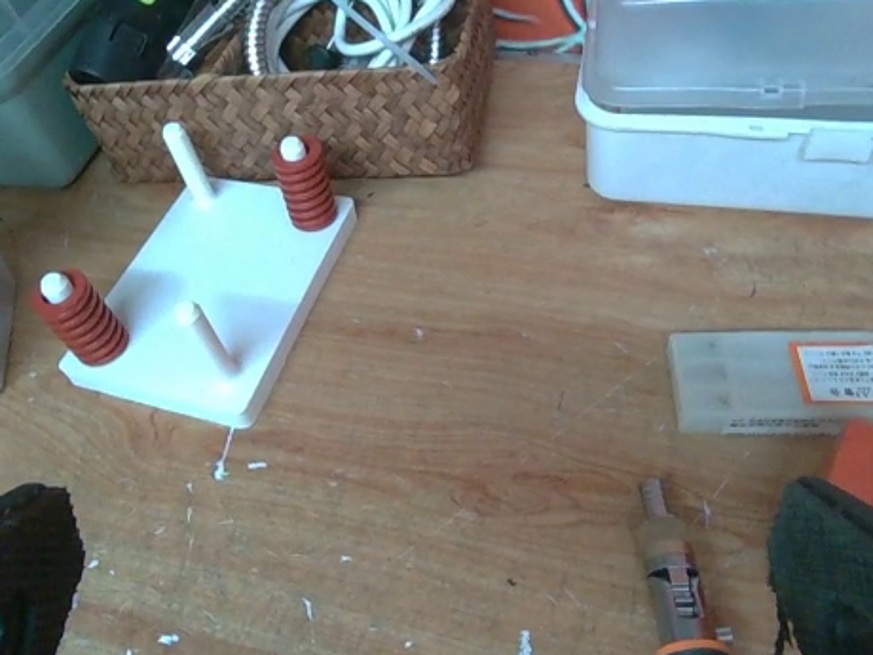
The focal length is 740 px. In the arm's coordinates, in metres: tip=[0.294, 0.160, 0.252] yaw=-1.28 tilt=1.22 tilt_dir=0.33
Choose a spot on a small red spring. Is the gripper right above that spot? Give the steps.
Small red spring: pixel (84, 321)
Where the gripper would land: below the picture
Offset right in the picture ≈ -0.203 m
Offset up in the picture ≈ 0.194 m
Picture right, in the arm's axes = (cos(yaw), sin(yaw)) = (cos(-1.28), sin(-1.28)) = (0.287, -0.958)
Picture up, in the arm's axes = (-sin(yaw), cos(yaw)) = (0.958, 0.287)
Move = offset right × picture right + offset up × picture up = -0.203 × (0.287, -0.958) + 0.194 × (0.958, 0.287) = (0.128, 0.250) m
New position = tip + move = (0.294, 0.160) + (0.128, 0.250) = (0.422, 0.410) m
Distance to move = √(0.128² + 0.250²) = 0.281 m
Lined up (within 0.02 m)? 0.281 ≥ 0.02, so no
